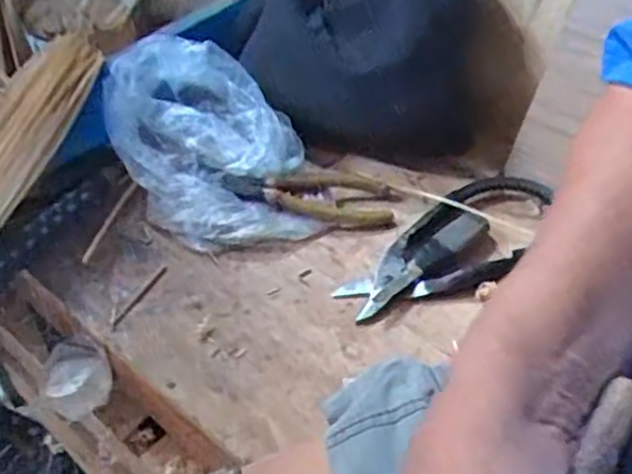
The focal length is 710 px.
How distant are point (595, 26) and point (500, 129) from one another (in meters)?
0.207

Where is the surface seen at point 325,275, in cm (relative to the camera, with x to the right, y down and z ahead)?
(0.8, 3.2, 58.5)

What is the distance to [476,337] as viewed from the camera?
28.5cm

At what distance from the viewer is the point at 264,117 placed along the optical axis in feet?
2.026

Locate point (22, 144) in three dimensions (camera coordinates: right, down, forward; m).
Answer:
(-0.222, -0.070, 0.523)

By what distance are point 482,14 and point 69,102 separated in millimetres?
395

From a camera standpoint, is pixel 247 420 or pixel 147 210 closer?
pixel 247 420

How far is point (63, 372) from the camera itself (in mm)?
549

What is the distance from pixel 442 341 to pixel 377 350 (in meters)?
0.051

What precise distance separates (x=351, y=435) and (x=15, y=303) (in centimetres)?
37.8

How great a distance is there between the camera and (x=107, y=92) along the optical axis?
598 millimetres

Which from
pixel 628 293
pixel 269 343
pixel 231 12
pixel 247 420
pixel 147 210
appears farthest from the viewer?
pixel 231 12

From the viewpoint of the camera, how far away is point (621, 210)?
0.311m

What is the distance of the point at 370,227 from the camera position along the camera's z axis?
624 mm

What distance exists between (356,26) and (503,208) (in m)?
0.207

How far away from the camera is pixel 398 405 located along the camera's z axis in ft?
1.204

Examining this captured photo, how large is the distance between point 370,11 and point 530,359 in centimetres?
41.8

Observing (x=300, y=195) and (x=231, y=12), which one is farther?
(x=231, y=12)

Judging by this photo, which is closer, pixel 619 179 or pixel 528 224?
pixel 619 179

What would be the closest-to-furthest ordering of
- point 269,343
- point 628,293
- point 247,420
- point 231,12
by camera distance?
point 628,293 → point 247,420 → point 269,343 → point 231,12

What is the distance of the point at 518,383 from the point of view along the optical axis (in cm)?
26.4

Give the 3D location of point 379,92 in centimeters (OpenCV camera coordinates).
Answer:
(6.0, -13.8, 68.1)

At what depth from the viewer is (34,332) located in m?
0.640
